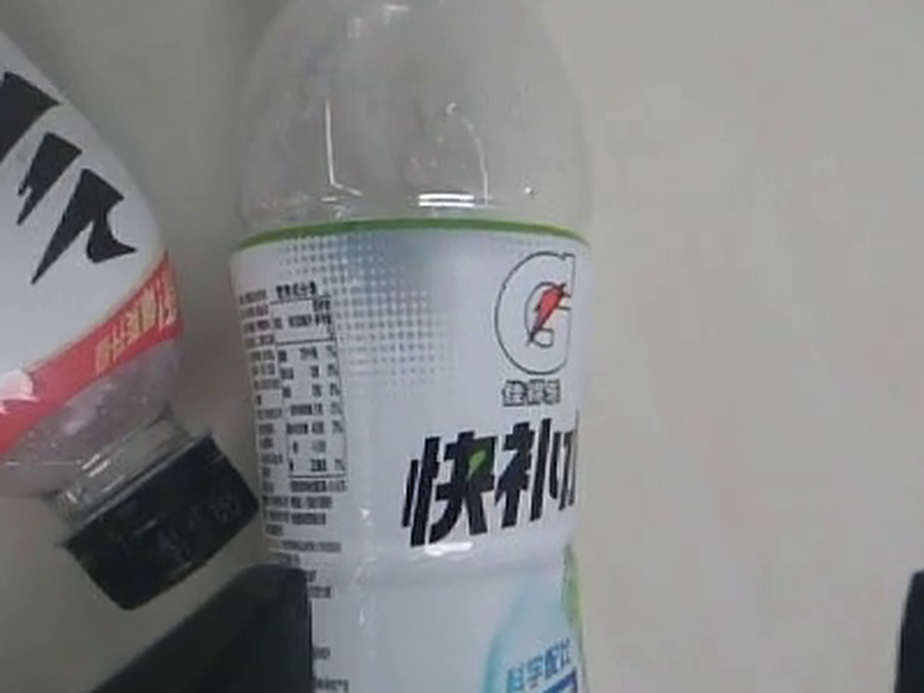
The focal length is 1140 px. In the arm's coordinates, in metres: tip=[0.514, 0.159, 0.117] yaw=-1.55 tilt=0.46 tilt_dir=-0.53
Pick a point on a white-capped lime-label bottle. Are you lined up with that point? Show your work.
White-capped lime-label bottle: at (435, 495)
Going straight down, the gripper lands at: (490, 540)
Offset right in the image ≈ -0.009 m
Offset up in the image ≈ 0.007 m
Image right, in the arm's axes = (cos(yaw), sin(yaw)) = (cos(-1.55), sin(-1.55)) = (0.021, -1.000)
Image up, in the arm's axes = (-sin(yaw), cos(yaw)) = (1.000, 0.021)
Move = offset right × image right + offset up × image up = -0.009 × (0.021, -1.000) + 0.007 × (1.000, 0.021) = (0.007, 0.009) m
New position = tip + move = (0.514, 0.159) + (0.007, 0.009) = (0.521, 0.168) m
Distance to move = √(0.007² + 0.009²) = 0.011 m
Lined up (within 0.02 m)? 0.011 < 0.02, so yes
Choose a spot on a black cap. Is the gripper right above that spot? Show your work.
Black cap: at (162, 520)
Going straight down, the gripper lands at: (490, 540)
Offset right in the image ≈ -0.054 m
Offset up in the image ≈ 0.002 m
Image right, in the arm's axes = (cos(yaw), sin(yaw)) = (cos(-1.55), sin(-1.55)) = (0.021, -1.000)
Image up, in the arm's axes = (-sin(yaw), cos(yaw)) = (1.000, 0.021)
Move = offset right × image right + offset up × image up = -0.054 × (0.021, -1.000) + 0.002 × (1.000, 0.021) = (0.001, 0.054) m
New position = tip + move = (0.514, 0.159) + (0.001, 0.054) = (0.515, 0.213) m
Distance to move = √(0.001² + 0.054²) = 0.054 m
Lined up (within 0.02 m)? 0.054 ≥ 0.02, so no
